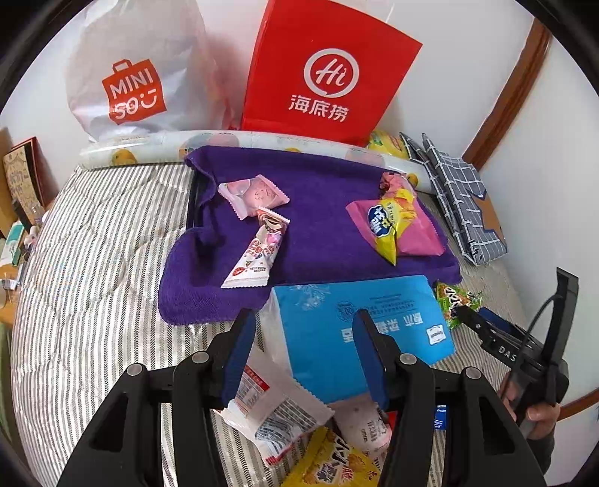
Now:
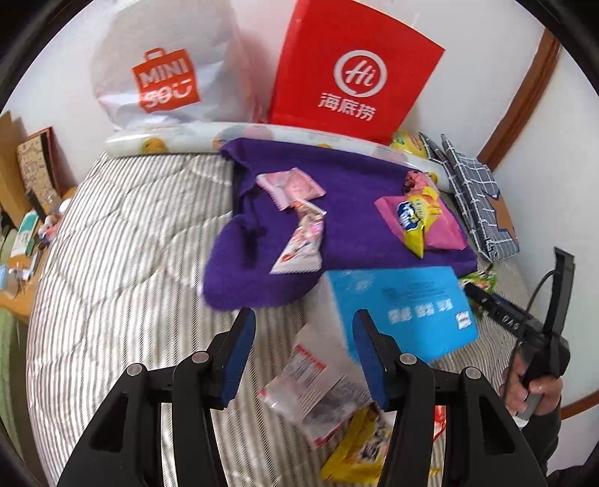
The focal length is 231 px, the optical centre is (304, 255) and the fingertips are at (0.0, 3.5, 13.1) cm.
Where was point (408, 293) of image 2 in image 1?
[368, 308]
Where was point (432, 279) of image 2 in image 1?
[400, 291]
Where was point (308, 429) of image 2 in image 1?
[260, 447]
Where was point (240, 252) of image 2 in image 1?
[195, 264]
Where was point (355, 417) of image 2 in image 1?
[315, 436]
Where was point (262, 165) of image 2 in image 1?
[229, 173]
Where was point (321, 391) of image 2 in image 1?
[265, 412]
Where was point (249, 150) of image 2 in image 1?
[214, 158]
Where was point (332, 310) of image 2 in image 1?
[279, 328]
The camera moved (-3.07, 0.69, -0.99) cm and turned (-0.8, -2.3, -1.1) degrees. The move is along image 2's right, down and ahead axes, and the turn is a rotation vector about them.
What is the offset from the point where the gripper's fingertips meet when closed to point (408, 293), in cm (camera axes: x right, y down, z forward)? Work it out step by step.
Same point in image 1: (368, 308)
Lens distortion: too large to triangulate
Estimated depth ≈ 16.9 cm
Right of the camera ≈ 8.3 cm
Down from the camera ≈ 3.0 cm
From the fingertips = (right, down, depth) - fingertips = (8.3, 3.0, 16.9) - (0.0, 3.5, 13.1) = (8.3, -0.5, 3.8) cm
Would the fingertips close on that exact spot? no
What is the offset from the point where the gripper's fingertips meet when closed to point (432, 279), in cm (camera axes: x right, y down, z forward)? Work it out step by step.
Same point in image 1: (400, 291)
Lens distortion: too large to triangulate
Estimated depth ≈ 18.8 cm
Right of the camera ≈ 11.9 cm
Down from the camera ≈ 2.2 cm
From the fingertips = (right, down, depth) - fingertips = (11.9, 2.2, 18.8) - (0.0, 3.5, 13.1) = (11.9, -1.3, 5.7) cm
Would the fingertips close on that exact spot? no
